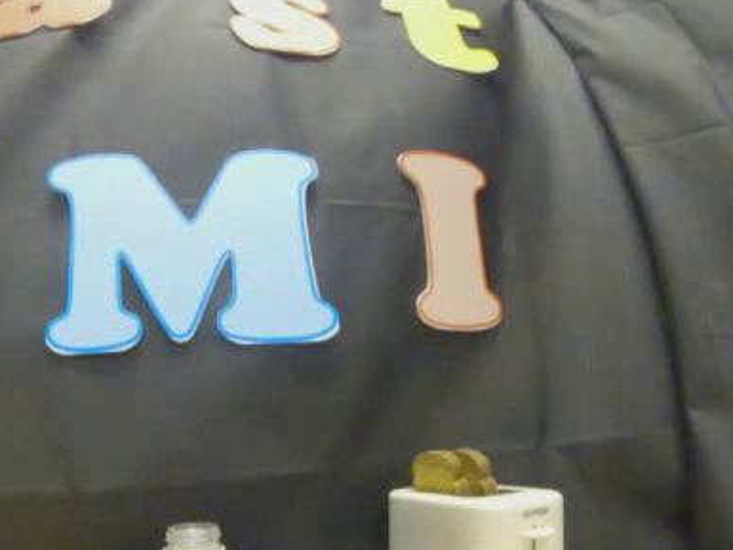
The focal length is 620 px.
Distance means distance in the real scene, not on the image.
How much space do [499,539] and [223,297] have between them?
417 millimetres

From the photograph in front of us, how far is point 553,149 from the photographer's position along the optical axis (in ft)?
3.097

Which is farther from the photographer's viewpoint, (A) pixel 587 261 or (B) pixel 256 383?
(A) pixel 587 261

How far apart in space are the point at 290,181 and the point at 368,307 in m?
0.202

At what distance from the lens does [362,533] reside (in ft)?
2.060

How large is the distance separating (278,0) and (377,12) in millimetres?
161

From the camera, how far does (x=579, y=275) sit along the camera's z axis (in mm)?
864

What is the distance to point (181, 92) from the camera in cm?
76.7

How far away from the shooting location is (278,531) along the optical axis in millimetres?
601

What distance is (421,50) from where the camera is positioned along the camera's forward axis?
3.098ft

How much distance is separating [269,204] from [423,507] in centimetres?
43.4

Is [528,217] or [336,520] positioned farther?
[528,217]

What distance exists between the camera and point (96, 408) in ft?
1.934

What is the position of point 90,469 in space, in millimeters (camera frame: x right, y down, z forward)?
(-291, 227, 563)

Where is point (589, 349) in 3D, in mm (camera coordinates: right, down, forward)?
(317, 96, 822)

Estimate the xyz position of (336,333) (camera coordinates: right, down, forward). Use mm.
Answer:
(-36, 78, 706)

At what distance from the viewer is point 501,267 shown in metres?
0.818

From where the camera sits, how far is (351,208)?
30.58 inches

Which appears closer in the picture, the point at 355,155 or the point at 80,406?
the point at 80,406

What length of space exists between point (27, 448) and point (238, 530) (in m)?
0.257

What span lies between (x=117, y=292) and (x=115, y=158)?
0.660ft
